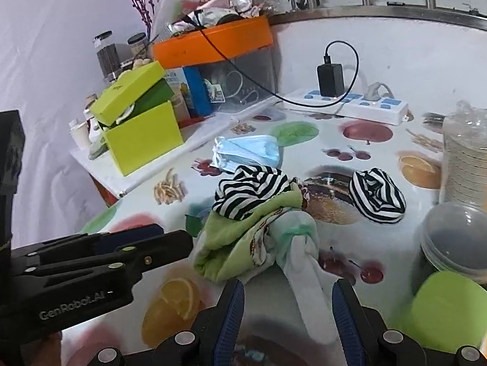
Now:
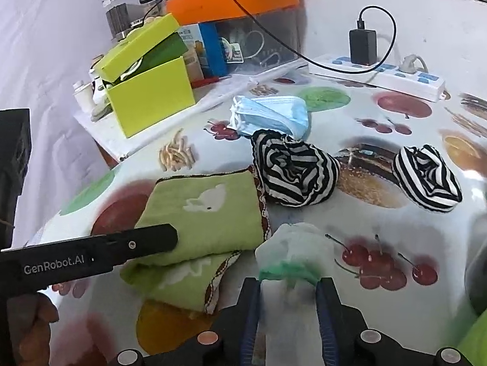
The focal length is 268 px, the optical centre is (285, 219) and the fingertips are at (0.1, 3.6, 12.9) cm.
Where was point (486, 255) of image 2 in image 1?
[420, 255]
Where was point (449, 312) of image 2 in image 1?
[395, 303]
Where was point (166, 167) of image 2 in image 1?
[160, 201]
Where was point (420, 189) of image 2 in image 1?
[368, 207]
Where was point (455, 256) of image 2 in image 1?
[401, 259]
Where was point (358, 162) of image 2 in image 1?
[319, 189]
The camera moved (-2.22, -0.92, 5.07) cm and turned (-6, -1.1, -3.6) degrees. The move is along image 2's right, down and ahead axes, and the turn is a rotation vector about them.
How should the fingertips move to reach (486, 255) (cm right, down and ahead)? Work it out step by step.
Match in image 1: (420, 255)
Lens distortion: too large to triangulate
Depth ≈ 13.0 cm
Right of the camera ≈ 12.4 cm
Down from the camera ≈ 2.2 cm
Offset = (right, down, depth) − fingertips = (12.4, 2.2, 13.0) − (0.1, 3.6, 12.9) = (12.3, -1.4, 0.1) cm
If I closed now, would that point be between the fingertips? no
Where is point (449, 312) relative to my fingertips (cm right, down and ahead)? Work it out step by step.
Match in image 1: (395, 303)
Lens distortion: too large to triangulate
Depth ≈ 14.2 cm
Right of the camera ≈ 10.6 cm
Down from the camera ≈ 6.0 cm
Offset = (right, down, depth) − fingertips = (10.6, 6.0, 14.2) − (0.1, 3.6, 12.9) = (10.5, 2.4, 1.3) cm
If I closed now, would that point be between the fingertips? no
